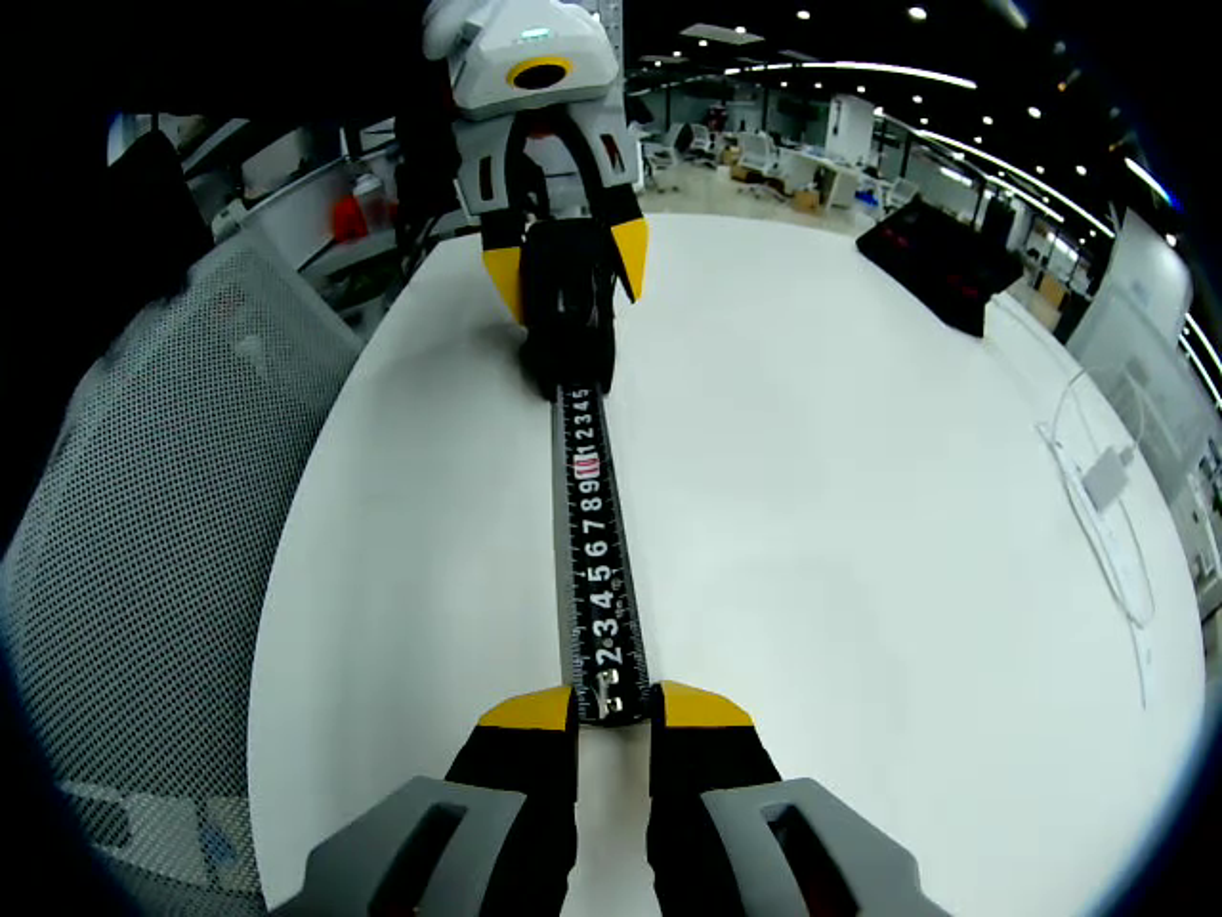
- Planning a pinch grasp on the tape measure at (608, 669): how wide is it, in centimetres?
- 2.6 cm
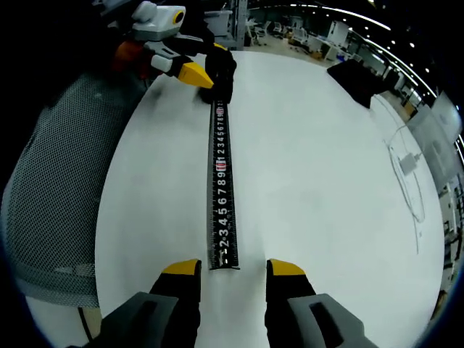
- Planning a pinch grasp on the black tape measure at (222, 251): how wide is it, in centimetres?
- 2.4 cm
